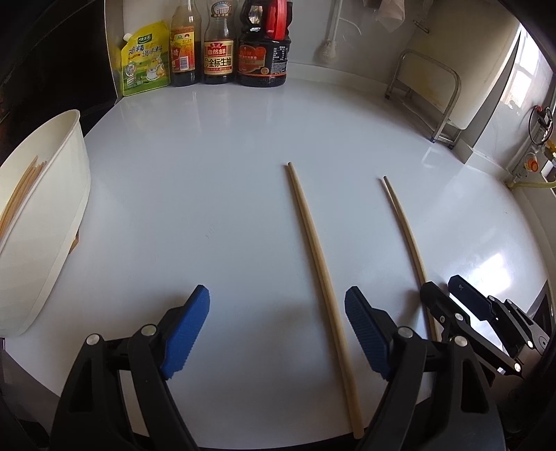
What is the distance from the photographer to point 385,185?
0.21 metres

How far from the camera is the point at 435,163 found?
0.889 feet

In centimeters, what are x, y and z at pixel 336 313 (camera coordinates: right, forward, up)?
(3.9, 12.9, -5.3)

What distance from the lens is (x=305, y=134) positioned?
0.25m

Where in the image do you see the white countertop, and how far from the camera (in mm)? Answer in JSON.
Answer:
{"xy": [215, 146], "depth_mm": 217}

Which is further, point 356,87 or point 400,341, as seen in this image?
point 356,87

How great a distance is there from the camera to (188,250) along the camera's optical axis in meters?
0.15

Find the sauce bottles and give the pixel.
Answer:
(222, 45)

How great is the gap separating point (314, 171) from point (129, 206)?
18.5 centimetres

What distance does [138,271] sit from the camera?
13.2 centimetres

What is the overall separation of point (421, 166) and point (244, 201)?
265 millimetres

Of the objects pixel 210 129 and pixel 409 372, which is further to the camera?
pixel 210 129

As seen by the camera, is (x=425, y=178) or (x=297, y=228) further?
(x=425, y=178)

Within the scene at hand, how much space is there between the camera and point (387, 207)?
0.19 m

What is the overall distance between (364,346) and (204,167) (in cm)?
20.0

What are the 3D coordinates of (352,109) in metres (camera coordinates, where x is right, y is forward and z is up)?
(0.139, 0.327, 0.228)

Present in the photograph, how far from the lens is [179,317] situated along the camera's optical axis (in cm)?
8.4

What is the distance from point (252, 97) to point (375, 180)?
9.73 inches

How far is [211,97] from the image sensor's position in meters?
0.30
